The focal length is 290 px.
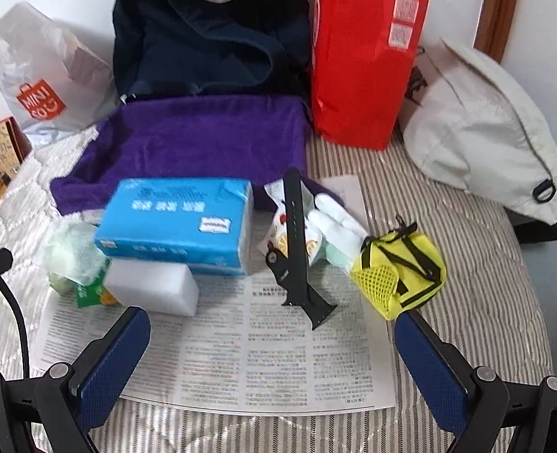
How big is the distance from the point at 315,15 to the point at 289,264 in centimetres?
36.9

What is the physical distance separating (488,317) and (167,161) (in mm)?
463

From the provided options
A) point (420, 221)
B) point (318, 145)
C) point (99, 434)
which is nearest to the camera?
point (99, 434)

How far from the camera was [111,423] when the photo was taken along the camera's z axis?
0.189 metres

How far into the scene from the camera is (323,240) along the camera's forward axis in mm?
260

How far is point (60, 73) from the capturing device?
0.343 metres

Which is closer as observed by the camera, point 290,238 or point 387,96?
point 290,238

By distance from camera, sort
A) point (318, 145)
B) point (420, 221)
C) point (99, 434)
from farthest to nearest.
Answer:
point (318, 145)
point (420, 221)
point (99, 434)

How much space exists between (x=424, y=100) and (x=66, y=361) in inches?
22.10

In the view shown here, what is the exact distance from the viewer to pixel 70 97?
392mm

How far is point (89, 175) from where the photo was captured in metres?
0.357

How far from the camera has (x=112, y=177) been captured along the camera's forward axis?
0.371 m

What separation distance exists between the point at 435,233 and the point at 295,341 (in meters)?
0.214

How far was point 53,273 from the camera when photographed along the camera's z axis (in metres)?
0.254

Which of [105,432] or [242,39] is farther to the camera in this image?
[242,39]

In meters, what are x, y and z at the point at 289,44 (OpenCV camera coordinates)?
(0.019, -0.302, 0.408)

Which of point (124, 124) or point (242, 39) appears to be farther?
point (124, 124)

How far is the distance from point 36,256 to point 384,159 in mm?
525

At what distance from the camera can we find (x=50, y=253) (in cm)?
26.0

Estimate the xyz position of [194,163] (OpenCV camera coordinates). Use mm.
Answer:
(-117, -88, 381)

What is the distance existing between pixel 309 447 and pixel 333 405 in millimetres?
45

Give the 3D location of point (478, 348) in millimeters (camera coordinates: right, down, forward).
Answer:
(211, 127, 228)

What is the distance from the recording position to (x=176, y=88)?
0.436 metres
